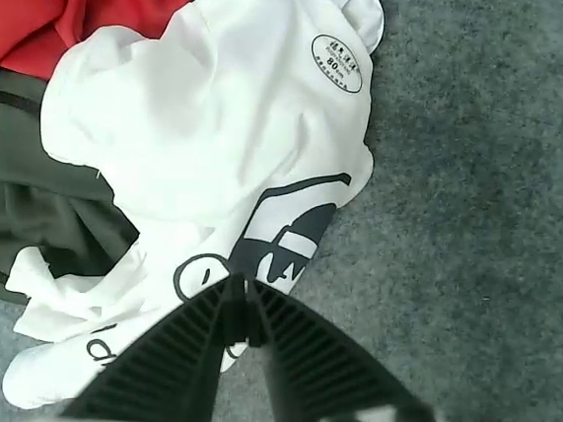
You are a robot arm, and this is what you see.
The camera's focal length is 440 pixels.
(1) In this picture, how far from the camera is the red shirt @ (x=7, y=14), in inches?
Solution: Close to 8.2 inches.
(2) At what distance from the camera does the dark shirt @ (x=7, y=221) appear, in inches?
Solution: Close to 9.2 inches.
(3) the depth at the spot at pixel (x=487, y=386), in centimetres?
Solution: It's 26.8 centimetres away.
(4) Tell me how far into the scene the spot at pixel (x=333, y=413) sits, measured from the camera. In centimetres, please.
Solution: 8.0 centimetres or so.
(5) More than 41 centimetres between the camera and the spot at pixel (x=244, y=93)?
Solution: no
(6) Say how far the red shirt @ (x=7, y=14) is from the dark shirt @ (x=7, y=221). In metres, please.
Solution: Roughly 0.103 metres.
